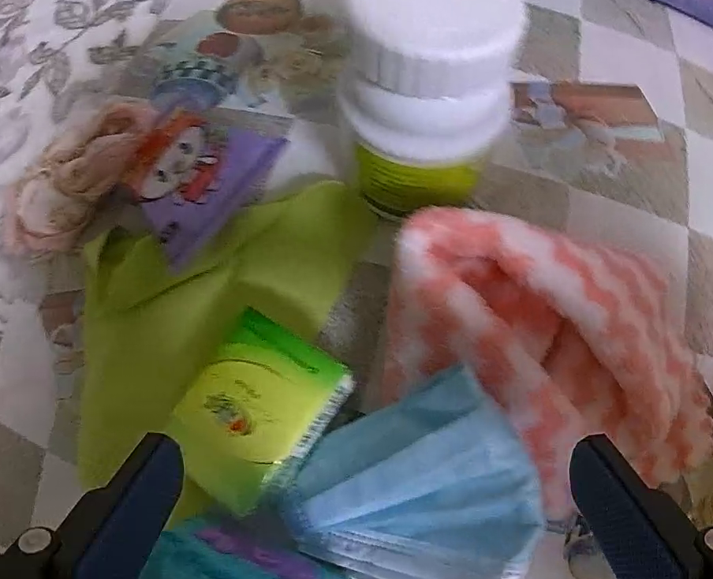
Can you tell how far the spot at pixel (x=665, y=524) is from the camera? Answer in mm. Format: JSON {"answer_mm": 70}
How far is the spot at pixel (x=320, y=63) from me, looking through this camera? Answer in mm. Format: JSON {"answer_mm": 232}
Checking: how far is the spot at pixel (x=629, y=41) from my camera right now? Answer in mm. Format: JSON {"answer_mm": 231}
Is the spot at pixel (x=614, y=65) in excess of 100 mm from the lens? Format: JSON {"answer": true}
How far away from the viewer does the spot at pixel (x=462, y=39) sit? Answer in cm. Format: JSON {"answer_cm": 10.8}
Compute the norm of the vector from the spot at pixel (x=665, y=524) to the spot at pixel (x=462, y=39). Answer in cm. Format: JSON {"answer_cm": 11.8}
